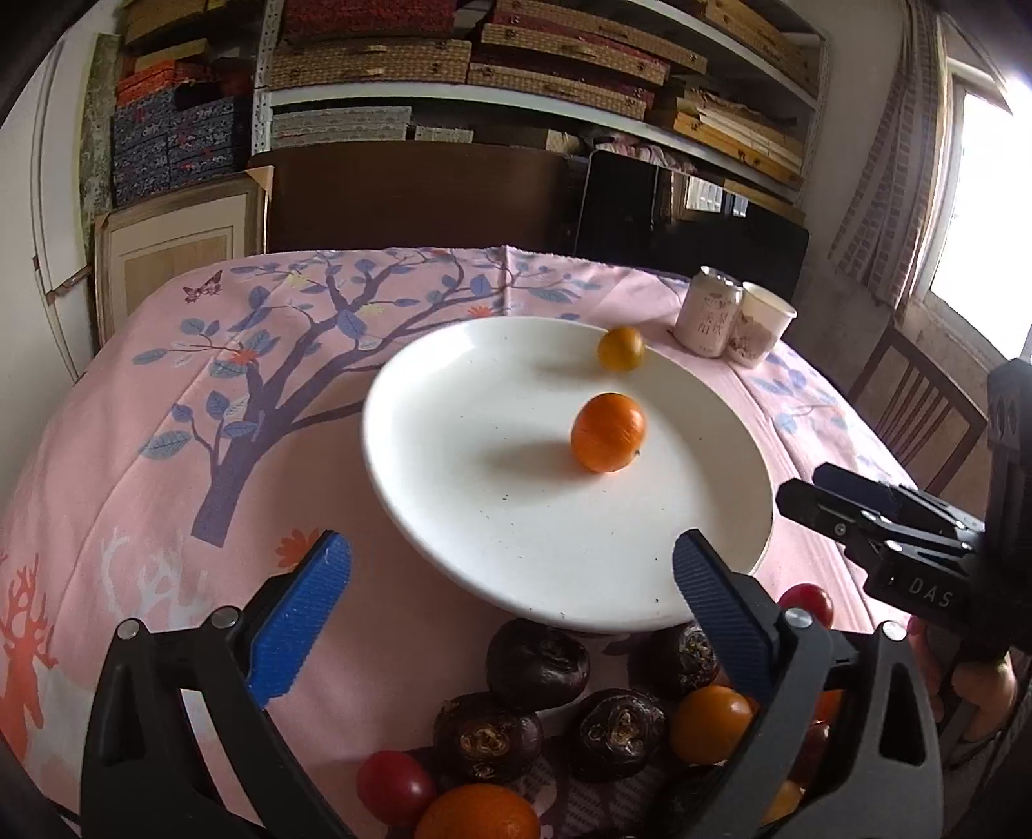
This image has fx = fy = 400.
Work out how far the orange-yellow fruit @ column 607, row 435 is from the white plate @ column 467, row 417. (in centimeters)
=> 9.3cm
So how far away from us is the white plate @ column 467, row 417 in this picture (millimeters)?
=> 257mm
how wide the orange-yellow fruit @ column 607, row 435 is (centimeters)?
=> 4.0cm
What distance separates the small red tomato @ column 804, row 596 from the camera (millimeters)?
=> 156mm
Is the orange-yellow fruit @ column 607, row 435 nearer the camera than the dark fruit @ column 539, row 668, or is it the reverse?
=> the dark fruit
